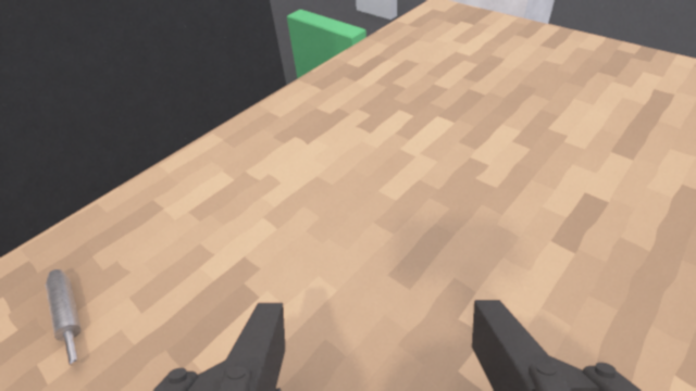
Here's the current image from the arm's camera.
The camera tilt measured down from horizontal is 45°.
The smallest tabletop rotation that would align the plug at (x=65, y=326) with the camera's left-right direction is 56°.
